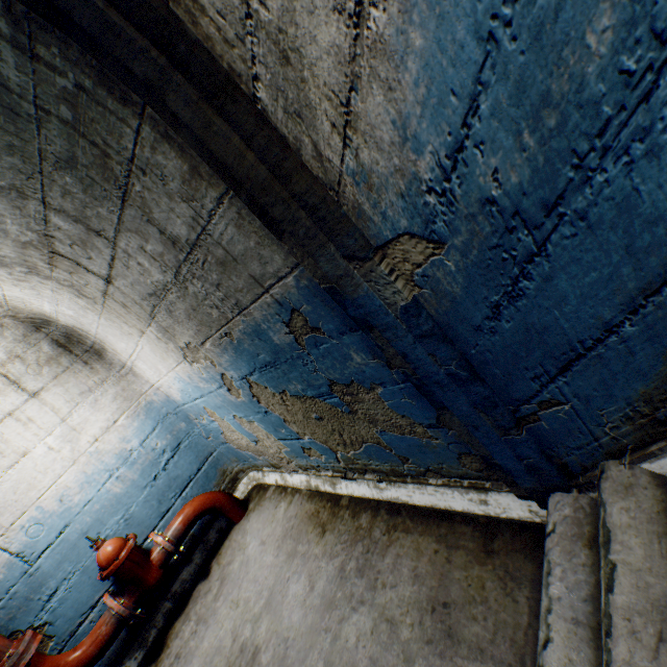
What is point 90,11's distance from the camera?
81cm

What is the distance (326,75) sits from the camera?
0.77 metres

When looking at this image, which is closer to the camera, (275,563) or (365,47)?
(365,47)

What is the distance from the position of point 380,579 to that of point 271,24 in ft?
7.97

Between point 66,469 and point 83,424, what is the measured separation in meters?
0.40

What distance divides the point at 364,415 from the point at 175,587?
3.00 m

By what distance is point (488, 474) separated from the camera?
162 centimetres

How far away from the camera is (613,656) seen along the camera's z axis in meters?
0.86

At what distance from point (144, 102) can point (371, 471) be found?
7.36ft

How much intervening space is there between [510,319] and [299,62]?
865 millimetres

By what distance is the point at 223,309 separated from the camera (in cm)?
170

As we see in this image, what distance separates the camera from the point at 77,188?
4.76 ft

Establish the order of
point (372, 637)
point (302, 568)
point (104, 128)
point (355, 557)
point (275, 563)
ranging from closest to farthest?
point (104, 128) < point (372, 637) < point (355, 557) < point (302, 568) < point (275, 563)

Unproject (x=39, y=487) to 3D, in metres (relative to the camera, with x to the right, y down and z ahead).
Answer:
(-2.55, 1.33, 2.88)

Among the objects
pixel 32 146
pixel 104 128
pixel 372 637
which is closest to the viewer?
pixel 104 128

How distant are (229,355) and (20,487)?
2.44m

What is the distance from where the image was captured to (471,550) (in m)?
1.67

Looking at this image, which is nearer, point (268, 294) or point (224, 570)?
point (268, 294)

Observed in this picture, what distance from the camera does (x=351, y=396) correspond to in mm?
1711

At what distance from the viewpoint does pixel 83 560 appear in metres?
2.93

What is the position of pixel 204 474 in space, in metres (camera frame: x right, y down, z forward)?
(-1.42, 1.56, 3.69)

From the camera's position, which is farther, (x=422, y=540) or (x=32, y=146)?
(x=422, y=540)

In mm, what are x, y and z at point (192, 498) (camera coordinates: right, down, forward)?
(-1504, 1759, 3551)
